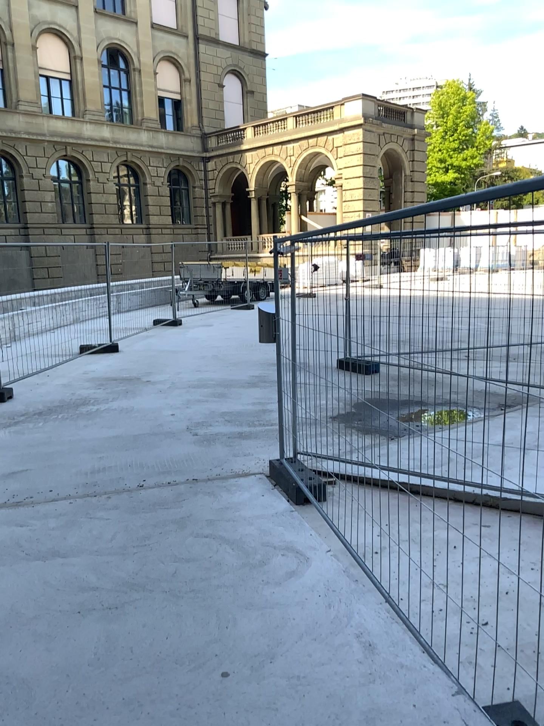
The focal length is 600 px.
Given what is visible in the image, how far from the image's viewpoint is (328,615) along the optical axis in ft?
8.54

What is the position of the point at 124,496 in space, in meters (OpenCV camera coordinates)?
(-1.08, 1.04, 4.46)

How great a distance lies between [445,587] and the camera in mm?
3207

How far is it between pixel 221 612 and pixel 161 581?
48cm

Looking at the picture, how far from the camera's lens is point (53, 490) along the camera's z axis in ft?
15.3

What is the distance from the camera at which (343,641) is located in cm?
239

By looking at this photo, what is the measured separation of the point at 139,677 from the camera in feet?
7.23

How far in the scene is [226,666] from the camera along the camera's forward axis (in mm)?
2248

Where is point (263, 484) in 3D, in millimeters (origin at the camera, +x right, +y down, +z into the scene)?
(-57, 1017, 4723)

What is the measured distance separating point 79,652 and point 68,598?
1.76 feet

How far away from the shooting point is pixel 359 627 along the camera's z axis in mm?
2504

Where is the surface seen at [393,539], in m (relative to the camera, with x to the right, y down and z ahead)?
(0.77, 1.15, 3.78)

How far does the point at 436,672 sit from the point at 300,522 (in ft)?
5.62

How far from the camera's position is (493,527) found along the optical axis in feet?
12.3

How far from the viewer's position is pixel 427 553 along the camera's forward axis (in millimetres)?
3566
